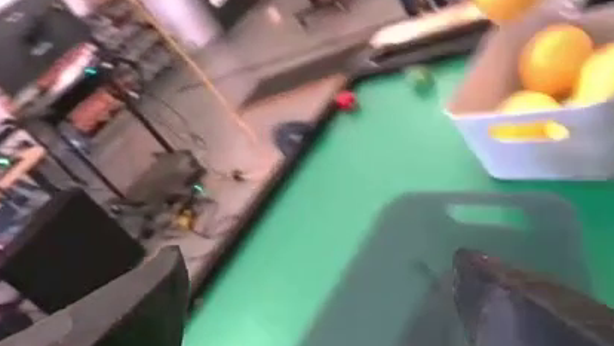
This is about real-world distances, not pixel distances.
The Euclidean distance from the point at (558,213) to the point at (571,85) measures 20.2 centimeters.
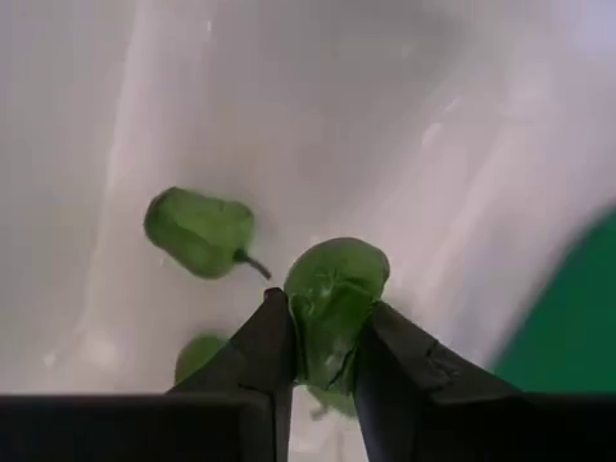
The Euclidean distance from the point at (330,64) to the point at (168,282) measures 10.9 centimeters.
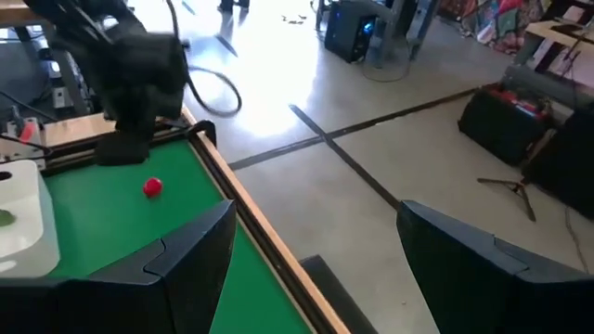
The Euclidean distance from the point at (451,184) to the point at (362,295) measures 109.9 centimeters.
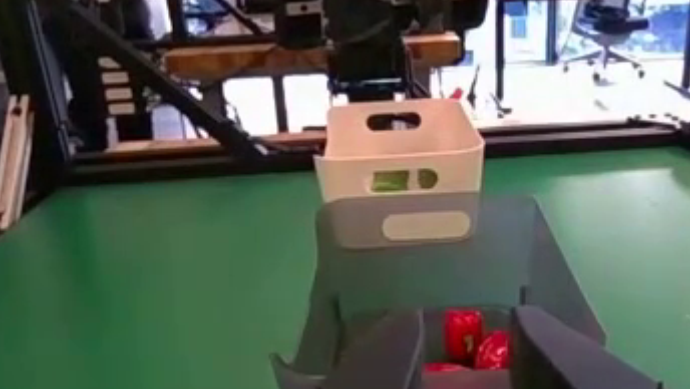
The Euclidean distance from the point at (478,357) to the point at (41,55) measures 59.6 centimeters.
